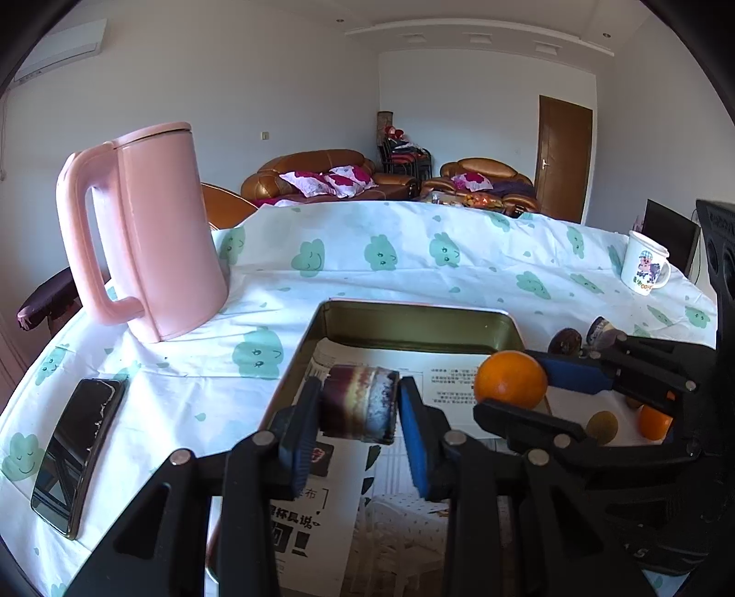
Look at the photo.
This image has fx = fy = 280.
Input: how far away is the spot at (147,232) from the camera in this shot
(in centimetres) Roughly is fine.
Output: The z-distance from the camera to the spot at (147,232) is 20 cm.
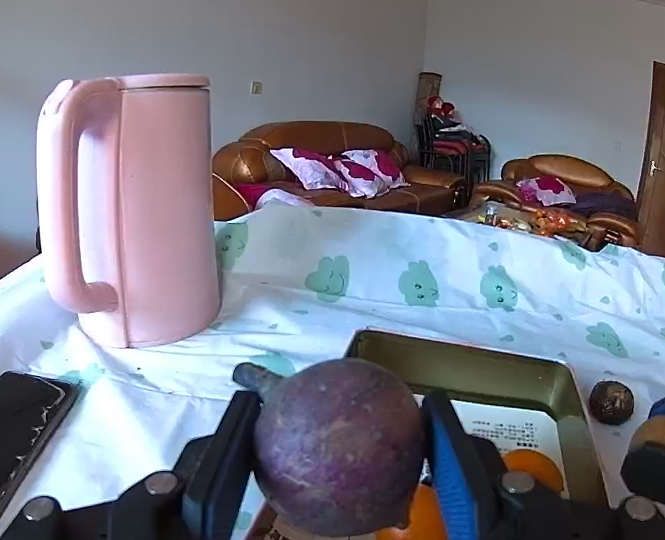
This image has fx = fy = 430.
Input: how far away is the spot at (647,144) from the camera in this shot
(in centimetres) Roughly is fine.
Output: The z-distance from the camera to the spot at (647,144) is 331 cm.
